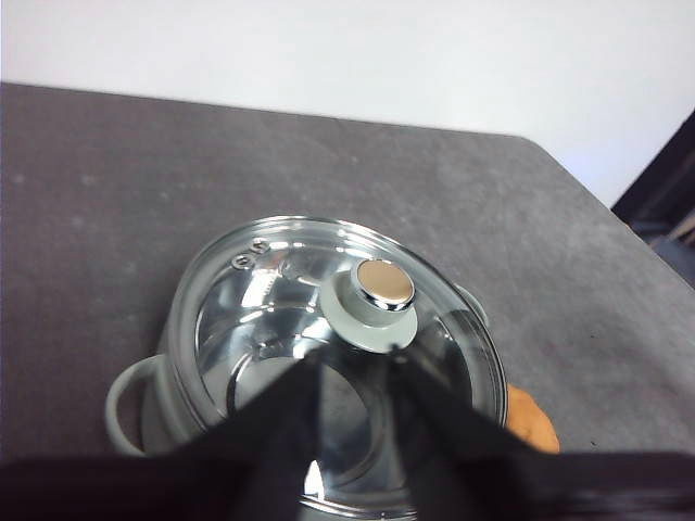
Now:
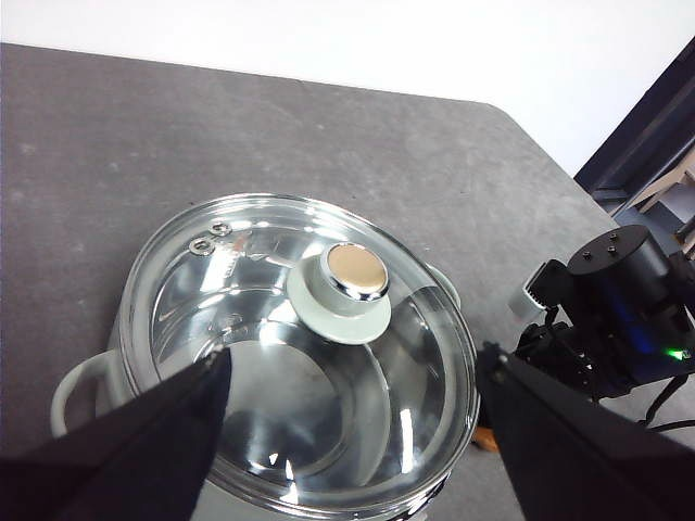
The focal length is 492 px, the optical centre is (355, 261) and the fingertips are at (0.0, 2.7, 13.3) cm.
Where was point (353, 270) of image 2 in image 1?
[381, 283]
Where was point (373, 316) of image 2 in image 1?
[399, 326]
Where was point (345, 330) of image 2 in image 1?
[374, 339]
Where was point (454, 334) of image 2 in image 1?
[480, 349]
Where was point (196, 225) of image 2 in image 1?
[238, 244]
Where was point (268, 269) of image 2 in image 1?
[302, 289]
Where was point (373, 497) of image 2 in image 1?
[400, 500]
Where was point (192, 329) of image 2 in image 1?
[232, 343]
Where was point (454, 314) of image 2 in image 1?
[481, 330]
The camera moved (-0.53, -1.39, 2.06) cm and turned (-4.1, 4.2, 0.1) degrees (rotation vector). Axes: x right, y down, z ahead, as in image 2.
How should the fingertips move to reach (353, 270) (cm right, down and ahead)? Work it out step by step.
Same point in image 1: (381, 283)
Lens distortion: small
Corrected for the turn = (381, 283) rotated by (4.1, -4.2, -0.1) degrees = (345, 248)
Shift in y = 248 - 270 = -22 px
Pixels from centre = 248 - 261 = -13 px
Depth = (focal length * move down - pixels from centre * move ahead) / shift = (492 * (-1.39) - (-13) * 2.06) / (-22) = (-683.88 - (-26.78)) / (-22) = -657.1 / (-22) = 29.9 cm
Right of the camera = (x - centre x) * depth / focal length = (353 - 355) * 29.9 / 492 = -0.1 cm
Down from the camera = (y - centre y) * depth / focal length = (270 - 261) * 29.9 / 492 = 0.5 cm
Offset = (right, down, depth) - fingertips = (-0.1, 0.5, 29.9) - (0.0, 2.7, 13.3) = (-0.1, -2.2, 16.6) cm
If I closed now, would that point be between the fingertips? no
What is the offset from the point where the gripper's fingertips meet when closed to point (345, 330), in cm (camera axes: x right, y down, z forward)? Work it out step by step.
Same point in image 1: (374, 339)
Lens distortion: small
Corrected for the turn = (374, 339) rotated by (4.1, -4.2, -0.1) degrees = (338, 303)
Shift in y = 303 - 330 = -27 px
Pixels from centre = 303 - 261 = 42 px
Depth = (focal length * move down - pixels from centre * move ahead) / shift = (492 * (-1.39) - 42 * 2.06) / (-27) = (-683.88 - 86.52) / (-27) = -770.4 / (-27) = 28.5 cm
Right of the camera = (x - centre x) * depth / focal length = (345 - 355) * 28.5 / 492 = -0.6 cm
Down from the camera = (y - centre y) * depth / focal length = (330 - 261) * 28.5 / 492 = 4.0 cm
Offset = (right, down, depth) - fingertips = (-0.6, 4.0, 28.5) - (0.0, 2.7, 13.3) = (-0.6, 1.3, 15.2) cm
If I closed now, would that point be between the fingertips? no
